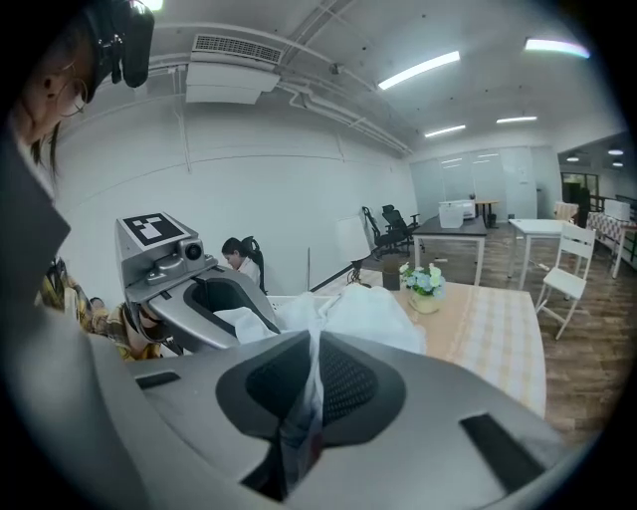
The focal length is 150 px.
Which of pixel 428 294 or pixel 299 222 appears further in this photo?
pixel 299 222

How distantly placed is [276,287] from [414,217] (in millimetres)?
3162

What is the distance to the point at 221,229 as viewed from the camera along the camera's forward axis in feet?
4.783

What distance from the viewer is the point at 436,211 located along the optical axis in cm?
410.7

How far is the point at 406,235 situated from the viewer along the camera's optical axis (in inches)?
111.34

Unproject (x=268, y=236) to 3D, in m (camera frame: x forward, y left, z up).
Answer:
(1.798, 0.623, 0.214)

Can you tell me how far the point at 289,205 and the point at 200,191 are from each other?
1.088 meters

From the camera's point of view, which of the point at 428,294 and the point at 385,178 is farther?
the point at 385,178

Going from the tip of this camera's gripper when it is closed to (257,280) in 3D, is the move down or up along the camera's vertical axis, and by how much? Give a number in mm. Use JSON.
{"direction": "down", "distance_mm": 171}

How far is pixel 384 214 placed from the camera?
125.36 inches

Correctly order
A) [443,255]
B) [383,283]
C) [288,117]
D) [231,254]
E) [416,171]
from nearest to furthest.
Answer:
[383,283], [231,254], [288,117], [443,255], [416,171]

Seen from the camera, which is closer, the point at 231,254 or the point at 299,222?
the point at 231,254

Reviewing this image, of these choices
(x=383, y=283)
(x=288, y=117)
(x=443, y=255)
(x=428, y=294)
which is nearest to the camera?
(x=428, y=294)

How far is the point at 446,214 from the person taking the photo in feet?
4.474

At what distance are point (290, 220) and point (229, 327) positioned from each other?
197.7 centimetres

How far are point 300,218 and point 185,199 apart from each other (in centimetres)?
141.4

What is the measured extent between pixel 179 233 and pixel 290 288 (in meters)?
1.953

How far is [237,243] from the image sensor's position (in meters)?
1.164

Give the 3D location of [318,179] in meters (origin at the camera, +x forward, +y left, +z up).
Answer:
(2.248, -0.008, 1.181)

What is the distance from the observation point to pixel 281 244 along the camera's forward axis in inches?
75.20

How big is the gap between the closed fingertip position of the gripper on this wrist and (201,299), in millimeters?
110

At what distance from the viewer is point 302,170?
2.054 meters

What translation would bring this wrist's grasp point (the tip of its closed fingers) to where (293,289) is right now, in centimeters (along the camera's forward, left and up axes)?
(192.5, 34.6, -44.1)

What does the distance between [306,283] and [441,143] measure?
5.642 meters

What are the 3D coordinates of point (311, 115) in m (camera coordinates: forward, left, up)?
(2.076, 0.131, 2.441)

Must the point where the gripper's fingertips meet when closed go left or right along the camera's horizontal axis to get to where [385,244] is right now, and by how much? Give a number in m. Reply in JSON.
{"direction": "right", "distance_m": 1.321}

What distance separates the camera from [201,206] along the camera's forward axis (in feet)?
4.291
